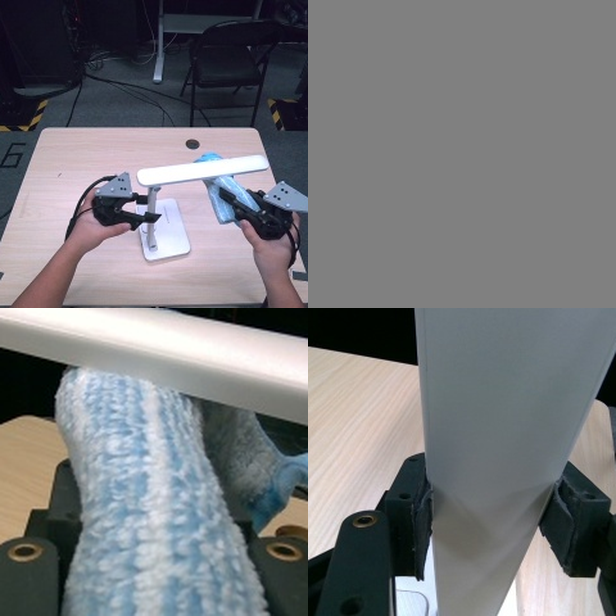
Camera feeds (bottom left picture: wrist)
Q1. Which is the more faraway one, the light bar at pixel (119, 339) or the cloth at pixel (156, 552)?
A1. The light bar is further away.

Q2. Which one's nearer, the point at (134, 457) or the point at (31, 404)?
A2. The point at (134, 457), I think.

Q3. Let me check the distance from the point at (156, 521) to the light bar at pixel (119, 339).
A3. approx 41 millimetres

Q4. What's the distance to the point at (89, 607) from the camera position?
A4. 60 millimetres from the camera.

Q5. In terms of distance to the camera, which is greater: the point at (278, 389) or the point at (47, 376)?
A5. The point at (47, 376) lies farther out.

Q6. please estimate depth for the point at (2, 506)
A6. About 524 millimetres.

Q7. Please tell me the depth of the point at (156, 521) as seen from the camera.
A7. Roughly 68 millimetres.

